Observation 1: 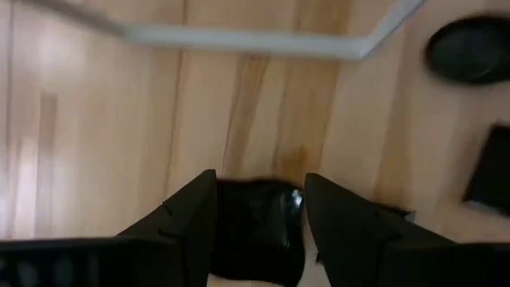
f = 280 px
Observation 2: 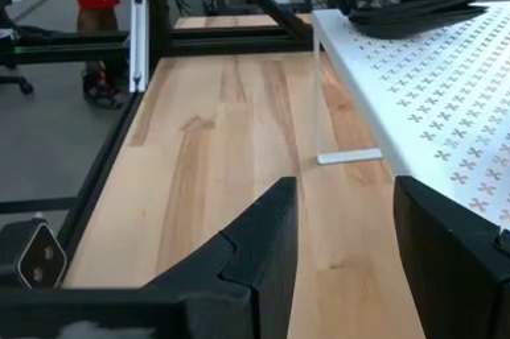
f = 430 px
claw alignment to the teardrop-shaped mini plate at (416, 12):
Right: 5.9 centimetres, up: 2.5 centimetres.
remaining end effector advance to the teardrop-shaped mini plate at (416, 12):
21.2 centimetres.
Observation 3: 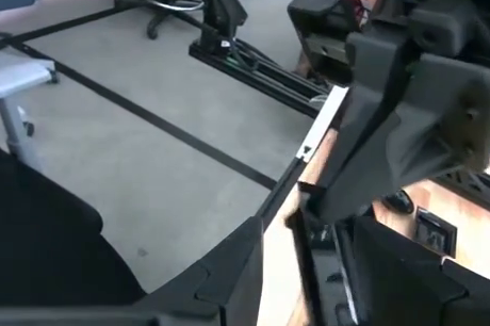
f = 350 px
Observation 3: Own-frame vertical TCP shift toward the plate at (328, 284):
Down.
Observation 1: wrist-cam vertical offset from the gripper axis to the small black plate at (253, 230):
Down: 10.3 centimetres.
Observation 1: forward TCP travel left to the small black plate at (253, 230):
10.0 centimetres.
